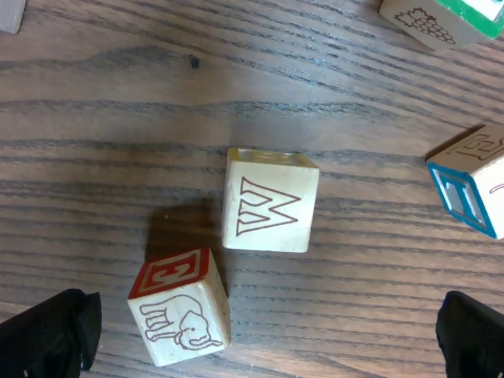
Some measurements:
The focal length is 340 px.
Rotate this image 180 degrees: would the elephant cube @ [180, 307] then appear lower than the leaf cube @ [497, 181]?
no
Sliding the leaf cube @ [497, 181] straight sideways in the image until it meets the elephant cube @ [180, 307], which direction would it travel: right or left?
left
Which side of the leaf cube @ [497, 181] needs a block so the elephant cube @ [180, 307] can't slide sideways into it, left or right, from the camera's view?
left
